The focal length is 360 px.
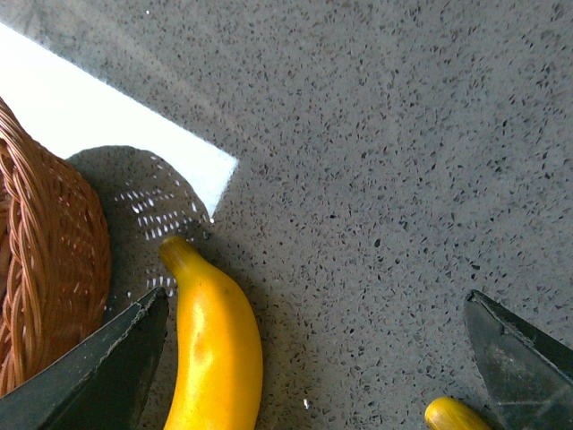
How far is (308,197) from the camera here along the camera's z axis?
18.5 cm

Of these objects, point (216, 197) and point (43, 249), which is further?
point (216, 197)

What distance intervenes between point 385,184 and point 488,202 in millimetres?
45

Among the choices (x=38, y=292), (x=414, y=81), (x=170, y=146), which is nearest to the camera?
(x=38, y=292)

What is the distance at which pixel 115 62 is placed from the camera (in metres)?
0.24

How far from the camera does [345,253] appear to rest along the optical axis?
0.577 ft

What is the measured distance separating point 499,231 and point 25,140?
216 mm

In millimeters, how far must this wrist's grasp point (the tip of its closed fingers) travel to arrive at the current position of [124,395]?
52

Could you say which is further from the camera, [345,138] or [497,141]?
[345,138]

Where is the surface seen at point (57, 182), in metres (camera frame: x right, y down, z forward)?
(-0.121, -0.019, 0.188)

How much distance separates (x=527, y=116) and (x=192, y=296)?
0.554 ft

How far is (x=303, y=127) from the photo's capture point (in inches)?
7.41

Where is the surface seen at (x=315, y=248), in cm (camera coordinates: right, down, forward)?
(1.5, 1.5, 18.1)

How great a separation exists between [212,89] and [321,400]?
18.0cm

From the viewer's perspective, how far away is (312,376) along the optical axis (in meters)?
0.17

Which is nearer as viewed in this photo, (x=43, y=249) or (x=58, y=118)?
(x=43, y=249)

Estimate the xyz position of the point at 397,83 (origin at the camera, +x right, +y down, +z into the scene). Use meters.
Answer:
(0.054, -0.066, 0.173)

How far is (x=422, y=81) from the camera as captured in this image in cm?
16.9

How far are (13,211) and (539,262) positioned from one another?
8.82 inches

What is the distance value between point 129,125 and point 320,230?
14.5 centimetres

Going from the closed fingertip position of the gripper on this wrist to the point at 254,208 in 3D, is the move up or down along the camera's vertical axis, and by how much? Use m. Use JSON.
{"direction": "up", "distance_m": 0.028}

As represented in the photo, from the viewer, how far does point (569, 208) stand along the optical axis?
143 millimetres

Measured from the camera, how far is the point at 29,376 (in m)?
0.15

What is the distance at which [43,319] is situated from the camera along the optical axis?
15.3 cm

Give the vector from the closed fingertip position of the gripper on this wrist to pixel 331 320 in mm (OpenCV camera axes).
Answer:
(14, 27, 74)

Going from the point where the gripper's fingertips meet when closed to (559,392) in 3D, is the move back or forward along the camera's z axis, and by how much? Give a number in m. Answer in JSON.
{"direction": "back", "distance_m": 0.031}

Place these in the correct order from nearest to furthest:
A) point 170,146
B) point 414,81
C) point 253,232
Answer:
point 414,81, point 253,232, point 170,146
